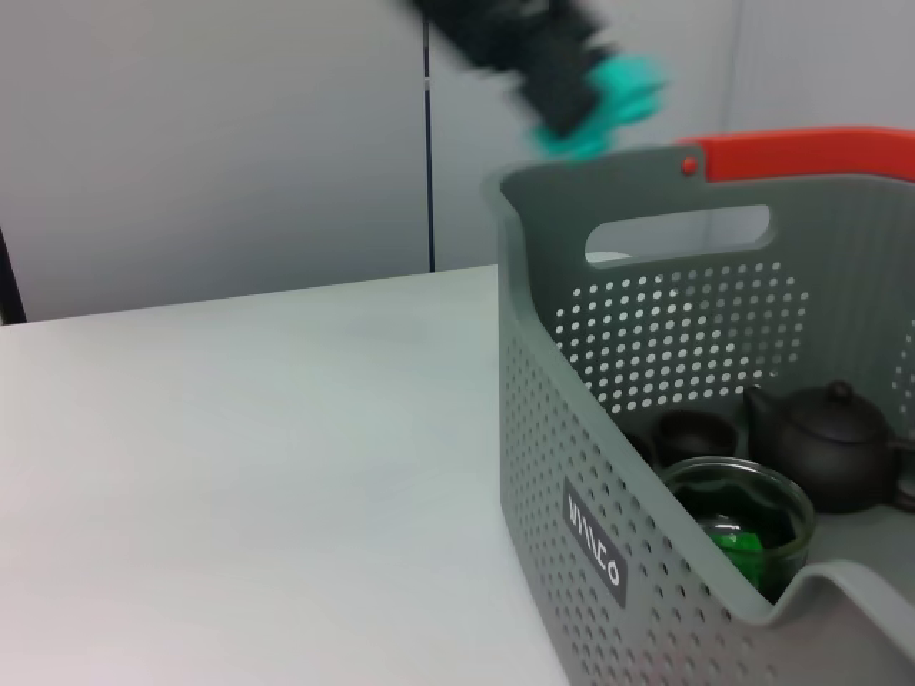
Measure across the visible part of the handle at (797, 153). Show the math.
Physical span ≈ 2.4 cm
Edges: (797, 129), (797, 175)
Span in pixels = 175 - 129 = 46 px
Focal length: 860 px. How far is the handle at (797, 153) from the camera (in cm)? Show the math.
Depth = focal length × physical span / span in pixels = 860 × 2.4 / 46 = 44.9 cm
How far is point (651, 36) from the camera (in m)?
0.835
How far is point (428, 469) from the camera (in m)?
0.532
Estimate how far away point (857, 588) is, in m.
0.184
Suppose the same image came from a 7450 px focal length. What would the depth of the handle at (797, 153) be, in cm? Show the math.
Depth = focal length × physical span / span in pixels = 7450 × 2.4 / 46 = 388.7 cm
